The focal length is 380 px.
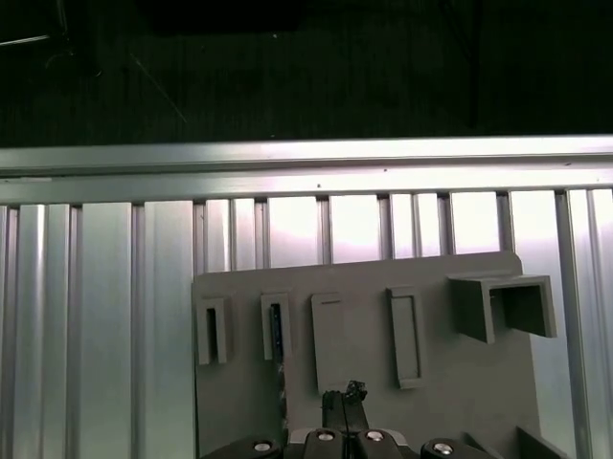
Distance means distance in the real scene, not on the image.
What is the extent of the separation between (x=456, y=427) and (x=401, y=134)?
0.91 metres

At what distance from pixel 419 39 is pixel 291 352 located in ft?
3.64

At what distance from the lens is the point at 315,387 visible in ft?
0.75

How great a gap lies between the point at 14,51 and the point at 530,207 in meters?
1.32

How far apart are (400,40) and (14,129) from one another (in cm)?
110.0

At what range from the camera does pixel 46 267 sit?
23.2 cm

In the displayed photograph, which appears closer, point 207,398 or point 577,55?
point 207,398

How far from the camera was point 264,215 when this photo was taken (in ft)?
0.79

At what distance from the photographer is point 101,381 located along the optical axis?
230 millimetres

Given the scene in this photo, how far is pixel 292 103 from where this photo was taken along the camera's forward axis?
40.94 inches

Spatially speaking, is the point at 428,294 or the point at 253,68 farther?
the point at 253,68

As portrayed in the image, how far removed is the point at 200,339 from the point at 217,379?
37 mm

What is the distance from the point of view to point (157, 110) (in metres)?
1.03

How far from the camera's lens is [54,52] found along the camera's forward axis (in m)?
1.04

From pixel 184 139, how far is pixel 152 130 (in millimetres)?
90

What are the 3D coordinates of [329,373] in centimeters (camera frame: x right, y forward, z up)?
(1.4, 22.0, -8.2)

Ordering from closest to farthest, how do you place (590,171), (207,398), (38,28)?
(207,398), (590,171), (38,28)

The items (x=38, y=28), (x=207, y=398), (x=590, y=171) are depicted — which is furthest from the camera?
(x=38, y=28)

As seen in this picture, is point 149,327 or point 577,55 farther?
point 577,55

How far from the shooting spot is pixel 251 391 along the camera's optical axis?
228 mm

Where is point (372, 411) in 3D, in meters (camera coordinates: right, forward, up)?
(0.040, 0.229, -0.108)

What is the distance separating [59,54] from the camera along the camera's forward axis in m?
1.04

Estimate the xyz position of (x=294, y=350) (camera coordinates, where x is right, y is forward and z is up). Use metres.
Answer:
(-0.007, 0.229, -0.071)
